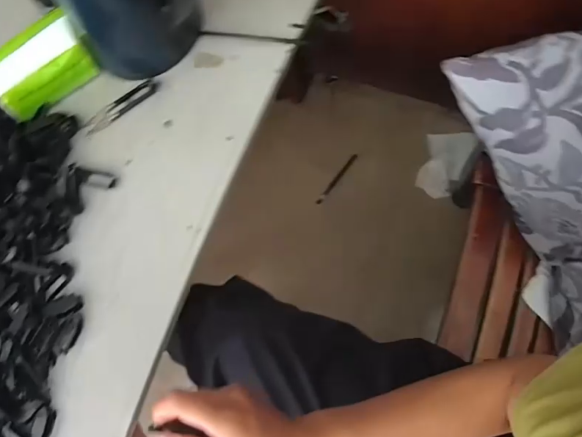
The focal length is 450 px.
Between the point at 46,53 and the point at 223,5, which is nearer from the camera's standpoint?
the point at 46,53

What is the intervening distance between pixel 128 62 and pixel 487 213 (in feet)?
1.78

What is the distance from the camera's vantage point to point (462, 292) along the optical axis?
62.4 centimetres

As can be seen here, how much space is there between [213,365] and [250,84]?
0.30 metres

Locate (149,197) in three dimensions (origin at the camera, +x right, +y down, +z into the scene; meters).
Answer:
(-0.145, -0.019, 0.450)

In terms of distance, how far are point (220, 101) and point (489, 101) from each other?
0.29m

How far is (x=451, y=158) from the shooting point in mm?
999

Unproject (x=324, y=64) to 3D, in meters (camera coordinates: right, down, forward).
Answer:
(0.081, -0.383, 1.080)

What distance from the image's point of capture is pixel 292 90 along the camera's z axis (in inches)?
42.42

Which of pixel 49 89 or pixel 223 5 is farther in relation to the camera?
pixel 223 5

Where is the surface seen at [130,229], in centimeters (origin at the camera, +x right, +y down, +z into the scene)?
(-16.3, 1.5, 44.2)

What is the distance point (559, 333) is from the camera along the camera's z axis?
564mm

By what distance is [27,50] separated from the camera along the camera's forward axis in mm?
438

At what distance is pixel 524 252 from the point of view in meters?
0.62

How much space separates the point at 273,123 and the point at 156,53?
618 mm

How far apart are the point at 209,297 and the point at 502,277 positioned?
41.8 centimetres

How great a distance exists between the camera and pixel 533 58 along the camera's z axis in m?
0.39

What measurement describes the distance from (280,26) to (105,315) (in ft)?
1.23

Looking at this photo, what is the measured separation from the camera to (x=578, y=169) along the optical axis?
1.363ft

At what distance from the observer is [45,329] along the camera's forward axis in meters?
0.40
